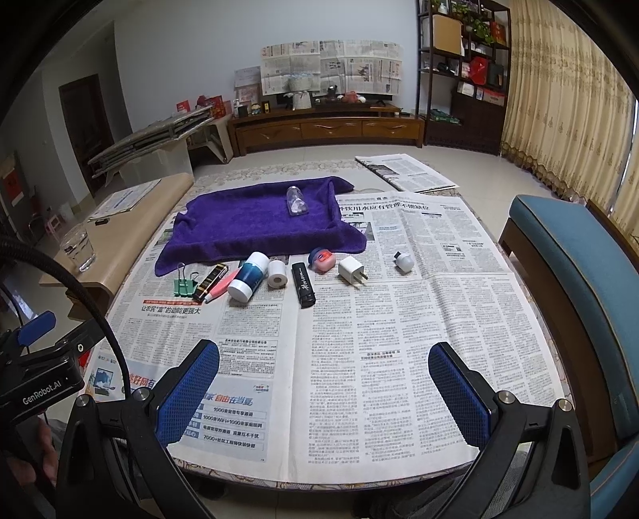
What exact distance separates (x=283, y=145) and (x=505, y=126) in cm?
246.5

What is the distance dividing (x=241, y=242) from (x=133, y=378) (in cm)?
28.7

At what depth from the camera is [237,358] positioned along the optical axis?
0.288 m

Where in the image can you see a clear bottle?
(296, 202)

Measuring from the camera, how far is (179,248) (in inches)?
15.77

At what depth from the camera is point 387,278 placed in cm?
36.8

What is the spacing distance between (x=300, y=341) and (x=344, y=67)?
93.60 inches

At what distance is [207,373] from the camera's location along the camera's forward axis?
9.4 centimetres

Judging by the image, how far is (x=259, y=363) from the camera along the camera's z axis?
0.282 meters

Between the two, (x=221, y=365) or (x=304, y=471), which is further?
(x=221, y=365)

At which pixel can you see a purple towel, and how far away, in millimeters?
(260, 224), 482 millimeters

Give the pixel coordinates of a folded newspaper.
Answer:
(407, 172)

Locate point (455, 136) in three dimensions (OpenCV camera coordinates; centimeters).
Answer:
(137.4, -142.9, 202.0)

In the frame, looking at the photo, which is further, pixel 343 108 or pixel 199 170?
pixel 199 170

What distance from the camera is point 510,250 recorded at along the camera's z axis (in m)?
0.819

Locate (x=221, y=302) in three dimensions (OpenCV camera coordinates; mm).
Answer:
(-158, 45, 354)

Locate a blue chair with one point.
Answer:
(579, 280)

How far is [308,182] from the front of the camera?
541 millimetres

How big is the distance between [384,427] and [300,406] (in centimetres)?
9.5

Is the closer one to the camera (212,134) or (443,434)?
(443,434)

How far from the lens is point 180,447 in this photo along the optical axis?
198 mm
